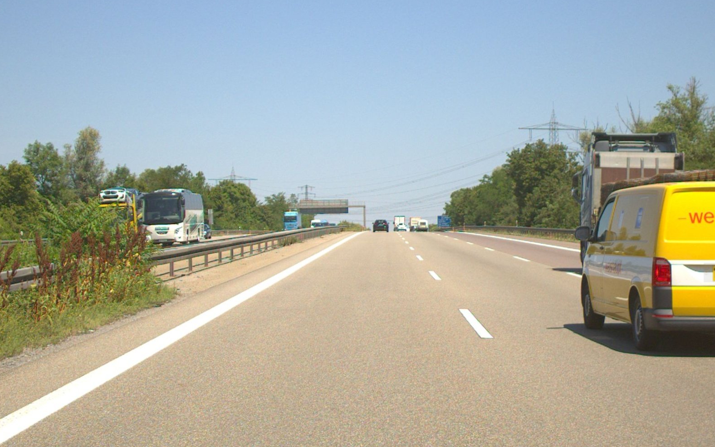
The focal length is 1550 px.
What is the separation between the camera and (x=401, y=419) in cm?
1167

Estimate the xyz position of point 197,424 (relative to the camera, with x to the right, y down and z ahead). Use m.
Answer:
(-1.16, 1.45, 11.24)

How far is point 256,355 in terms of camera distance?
660 inches

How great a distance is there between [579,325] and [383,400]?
9.33 meters

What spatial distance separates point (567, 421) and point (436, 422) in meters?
0.98

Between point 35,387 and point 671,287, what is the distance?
682 cm

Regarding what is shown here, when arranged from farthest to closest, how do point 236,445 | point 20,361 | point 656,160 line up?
point 656,160 > point 20,361 > point 236,445

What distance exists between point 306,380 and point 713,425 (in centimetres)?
427

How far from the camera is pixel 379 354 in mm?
17028

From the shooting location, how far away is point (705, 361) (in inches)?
650

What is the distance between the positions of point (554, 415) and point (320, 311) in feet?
41.7

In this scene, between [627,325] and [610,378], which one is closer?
[610,378]

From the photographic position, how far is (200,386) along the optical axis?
541 inches

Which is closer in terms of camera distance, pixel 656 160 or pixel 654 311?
pixel 654 311

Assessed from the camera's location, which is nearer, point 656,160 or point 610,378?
point 610,378

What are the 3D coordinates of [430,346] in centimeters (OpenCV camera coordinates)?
(85, 142, 1805)

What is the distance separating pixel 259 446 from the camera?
33.4 feet

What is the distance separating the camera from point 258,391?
13.3 metres

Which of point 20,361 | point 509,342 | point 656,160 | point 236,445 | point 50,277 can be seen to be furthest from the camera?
point 656,160

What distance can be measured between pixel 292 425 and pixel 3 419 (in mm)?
2146

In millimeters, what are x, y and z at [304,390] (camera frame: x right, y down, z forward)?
(-455, 1433, 13398)

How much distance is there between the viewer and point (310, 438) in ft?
34.7

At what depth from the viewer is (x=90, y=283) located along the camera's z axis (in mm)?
23114
